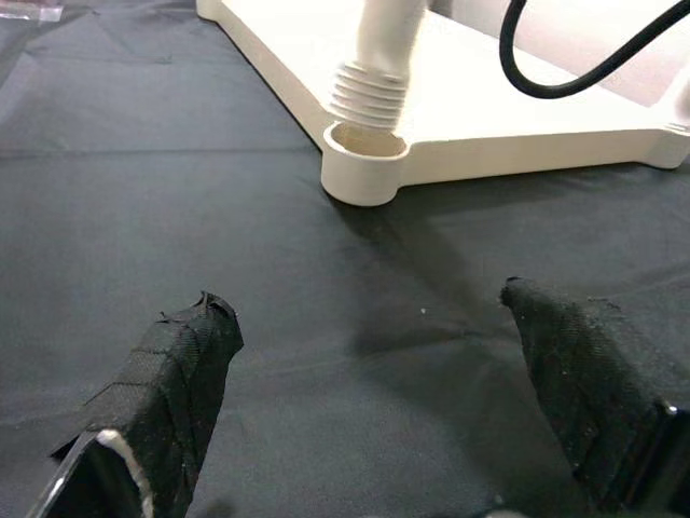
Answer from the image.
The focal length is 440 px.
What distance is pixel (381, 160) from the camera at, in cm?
Pixel (381, 160) sits about 25.6 centimeters away.

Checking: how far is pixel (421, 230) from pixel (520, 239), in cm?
They're about 6.5 centimeters apart.

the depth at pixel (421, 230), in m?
0.267 meters from the camera.

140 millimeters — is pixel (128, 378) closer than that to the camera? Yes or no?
yes

